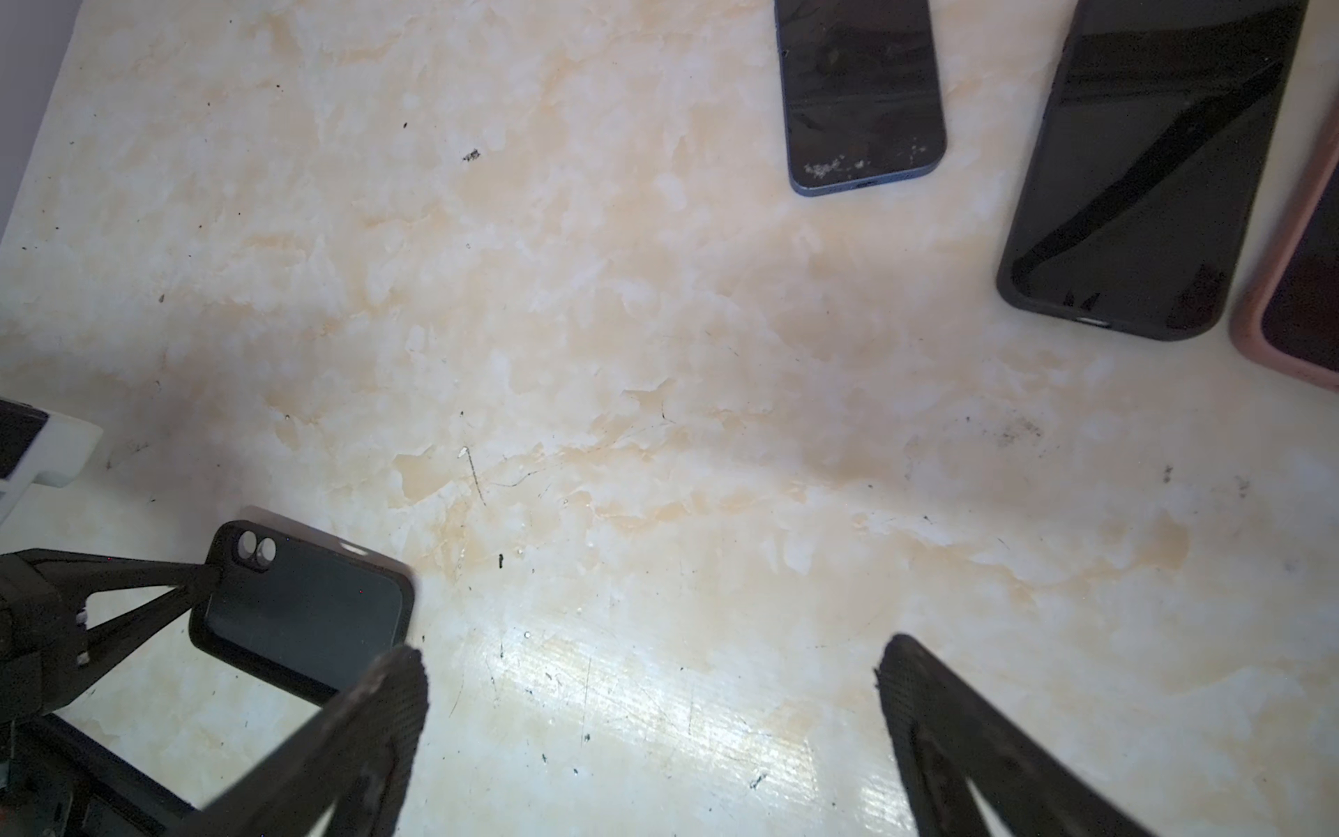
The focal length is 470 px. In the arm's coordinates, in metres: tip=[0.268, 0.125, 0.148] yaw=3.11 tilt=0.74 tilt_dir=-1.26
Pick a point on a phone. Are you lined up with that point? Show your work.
Phone: pixel (862, 106)
Where the gripper would land if lowered vertically: (727, 576)
Gap right in the image ≈ 0.077 m
Gap up in the image ≈ 0.209 m
Image right, in the arm's axes = (cos(yaw), sin(yaw)) = (cos(3.11), sin(3.11)) = (-1.000, 0.032)
Image up, in the arm's axes = (-sin(yaw), cos(yaw)) = (-0.032, -1.000)
Move = gap right × image right + gap up × image up = 0.077 × (-1.000, 0.032) + 0.209 × (-0.032, -1.000) = (-0.084, -0.207) m
Goal = tip + move = (0.268, 0.125) + (-0.084, -0.207) = (0.184, -0.082) m
Distance to move = √((-0.084)² + (-0.207)²) = 0.223 m
Lined up (within 0.02 m)? 0.223 ≥ 0.02, so no
